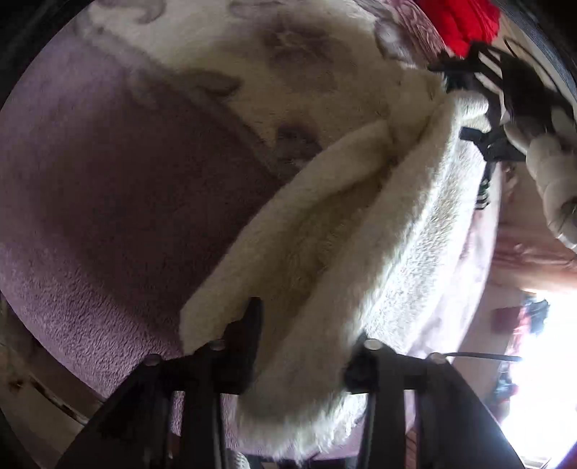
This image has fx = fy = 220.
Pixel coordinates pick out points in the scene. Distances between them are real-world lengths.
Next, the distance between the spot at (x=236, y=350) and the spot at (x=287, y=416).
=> About 3.6 cm.
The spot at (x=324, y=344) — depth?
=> About 8.0 cm.
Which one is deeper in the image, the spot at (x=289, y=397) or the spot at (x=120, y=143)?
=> The spot at (x=120, y=143).
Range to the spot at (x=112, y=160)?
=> About 14.3 cm.
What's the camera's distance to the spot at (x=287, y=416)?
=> About 7.1 cm.
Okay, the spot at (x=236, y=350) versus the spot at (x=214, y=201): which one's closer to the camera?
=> The spot at (x=236, y=350).
